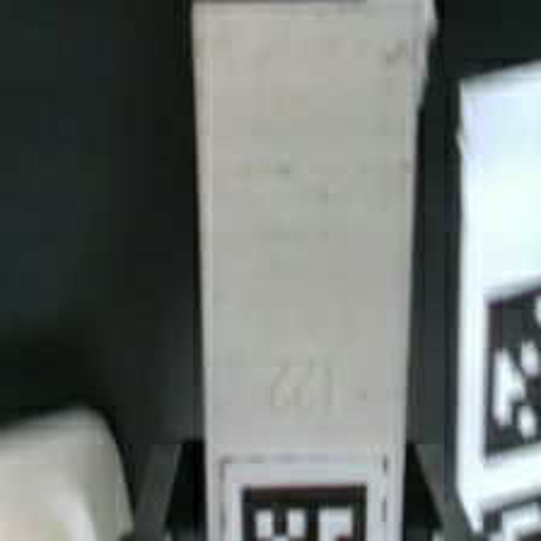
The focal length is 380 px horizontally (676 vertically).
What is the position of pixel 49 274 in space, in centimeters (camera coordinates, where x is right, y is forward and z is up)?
(-8.5, 14.5, -0.2)

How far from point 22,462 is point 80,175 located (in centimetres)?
7.0

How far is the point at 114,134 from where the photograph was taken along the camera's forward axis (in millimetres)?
139

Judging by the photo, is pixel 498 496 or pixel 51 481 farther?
pixel 498 496

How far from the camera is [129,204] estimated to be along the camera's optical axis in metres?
0.143

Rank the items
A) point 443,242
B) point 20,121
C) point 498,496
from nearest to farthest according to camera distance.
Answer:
point 20,121, point 443,242, point 498,496

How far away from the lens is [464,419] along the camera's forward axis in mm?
171

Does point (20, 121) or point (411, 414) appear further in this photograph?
point (411, 414)

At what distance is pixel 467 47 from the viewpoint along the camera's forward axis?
0.480 feet

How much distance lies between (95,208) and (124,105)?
0.081 ft

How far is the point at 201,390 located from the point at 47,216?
0.225 feet

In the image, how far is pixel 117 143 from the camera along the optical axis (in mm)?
140

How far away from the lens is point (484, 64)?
0.148 meters

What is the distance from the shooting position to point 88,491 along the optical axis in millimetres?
154

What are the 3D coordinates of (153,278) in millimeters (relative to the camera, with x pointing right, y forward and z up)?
(-47, 149, -3)

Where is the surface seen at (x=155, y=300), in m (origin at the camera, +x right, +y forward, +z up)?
(-0.047, 0.150, -0.008)

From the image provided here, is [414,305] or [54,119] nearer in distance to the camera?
[54,119]

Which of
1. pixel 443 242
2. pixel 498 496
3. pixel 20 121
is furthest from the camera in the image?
pixel 498 496

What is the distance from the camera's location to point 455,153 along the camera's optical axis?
15.2 cm

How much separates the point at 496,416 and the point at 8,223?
0.675 ft

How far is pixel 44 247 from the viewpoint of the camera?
0.143 meters

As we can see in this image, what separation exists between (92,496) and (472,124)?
0.173 metres

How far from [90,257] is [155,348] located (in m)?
0.031
